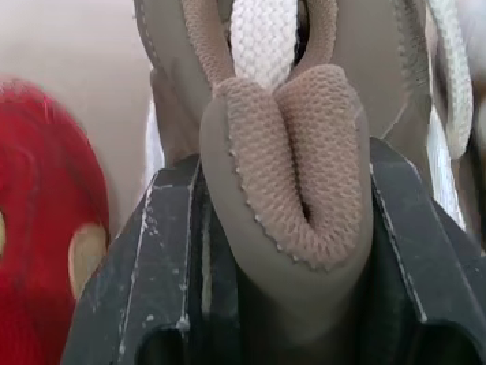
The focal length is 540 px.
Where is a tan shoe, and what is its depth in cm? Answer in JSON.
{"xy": [280, 11], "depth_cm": 8.9}
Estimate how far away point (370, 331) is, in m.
0.064
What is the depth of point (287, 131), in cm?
6.8
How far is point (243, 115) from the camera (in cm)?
6.6
